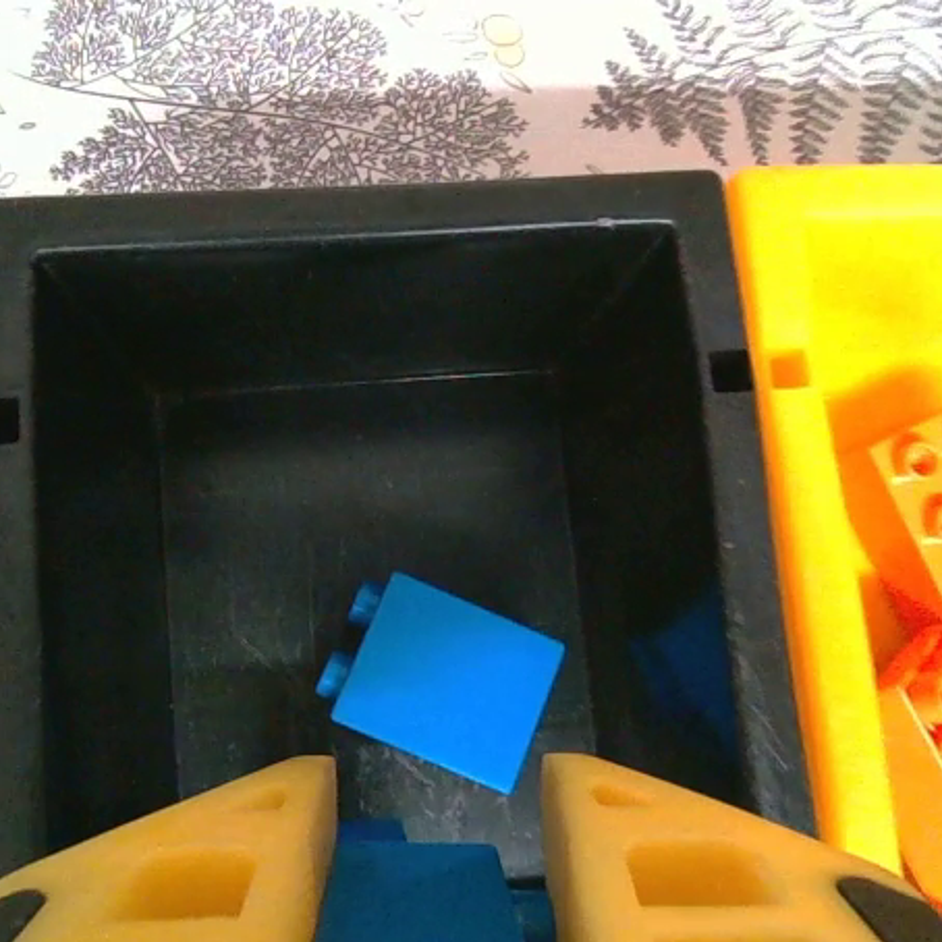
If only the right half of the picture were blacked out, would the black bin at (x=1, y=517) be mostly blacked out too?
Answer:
No
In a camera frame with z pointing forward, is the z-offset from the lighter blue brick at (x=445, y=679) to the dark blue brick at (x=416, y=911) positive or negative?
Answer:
Negative
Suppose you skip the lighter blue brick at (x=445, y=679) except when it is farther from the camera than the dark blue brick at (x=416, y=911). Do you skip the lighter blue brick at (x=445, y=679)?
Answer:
No
